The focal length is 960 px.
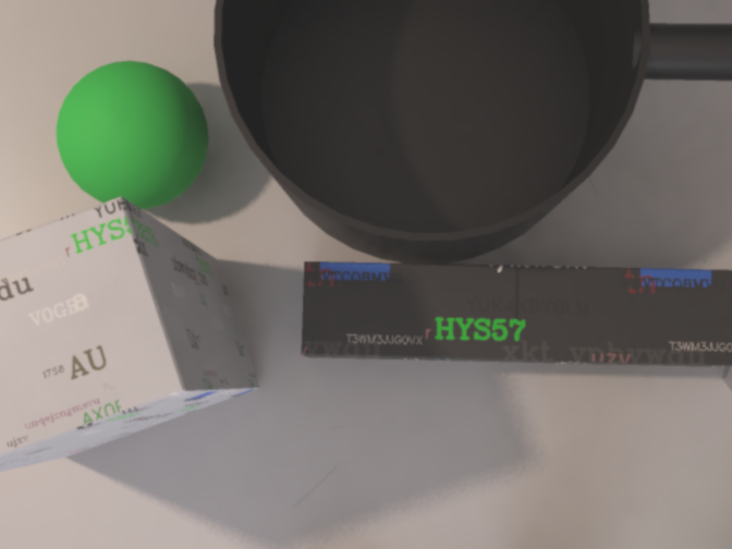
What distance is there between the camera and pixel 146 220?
33.1 cm

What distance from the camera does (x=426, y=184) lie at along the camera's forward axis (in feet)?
1.50

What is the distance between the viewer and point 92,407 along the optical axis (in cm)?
29.9

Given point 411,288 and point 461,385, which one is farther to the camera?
point 461,385

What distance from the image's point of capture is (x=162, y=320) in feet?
0.99

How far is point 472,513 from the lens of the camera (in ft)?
1.46

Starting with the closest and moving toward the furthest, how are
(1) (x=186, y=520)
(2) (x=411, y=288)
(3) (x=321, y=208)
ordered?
1. (3) (x=321, y=208)
2. (2) (x=411, y=288)
3. (1) (x=186, y=520)

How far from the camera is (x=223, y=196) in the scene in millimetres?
466

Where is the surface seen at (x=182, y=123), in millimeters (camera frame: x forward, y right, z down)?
(415, -79, -65)

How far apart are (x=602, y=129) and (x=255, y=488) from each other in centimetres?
22.7

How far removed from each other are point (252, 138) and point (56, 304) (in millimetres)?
106

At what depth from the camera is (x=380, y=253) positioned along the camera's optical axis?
0.43m

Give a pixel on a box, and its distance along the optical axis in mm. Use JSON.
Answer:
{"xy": [56, 345], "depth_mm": 301}

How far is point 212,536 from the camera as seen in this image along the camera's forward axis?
1.470 ft

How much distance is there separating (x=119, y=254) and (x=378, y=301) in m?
0.14

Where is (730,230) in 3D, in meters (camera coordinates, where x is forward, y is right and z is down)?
(0.455, 0.173, -0.021)

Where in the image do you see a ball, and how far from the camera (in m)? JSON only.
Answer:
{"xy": [132, 134], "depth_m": 0.404}

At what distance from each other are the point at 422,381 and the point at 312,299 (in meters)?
0.07

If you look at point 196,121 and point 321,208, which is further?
point 196,121
